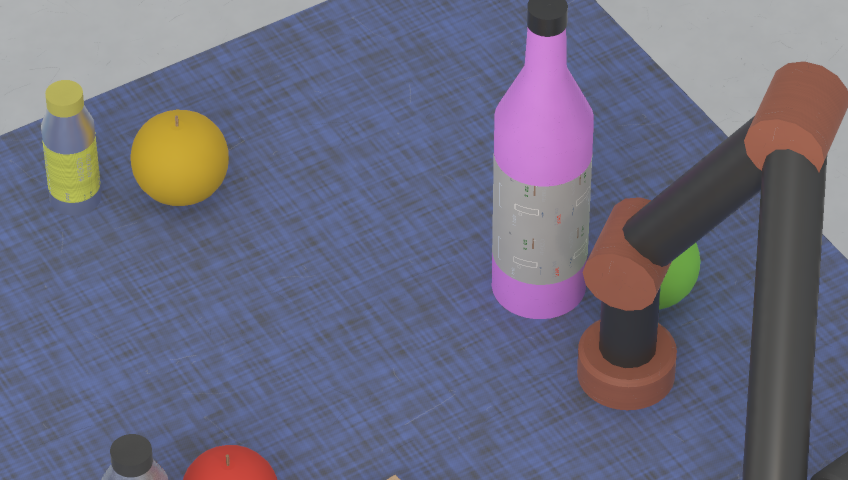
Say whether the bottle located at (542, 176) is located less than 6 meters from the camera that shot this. yes
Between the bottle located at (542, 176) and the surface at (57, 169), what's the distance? around 0.42 meters
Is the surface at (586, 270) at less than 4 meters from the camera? yes
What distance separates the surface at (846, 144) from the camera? around 3.88 meters
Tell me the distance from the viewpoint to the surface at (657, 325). around 2.60 meters
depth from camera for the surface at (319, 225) around 2.77 meters
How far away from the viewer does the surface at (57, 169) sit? around 2.74 meters
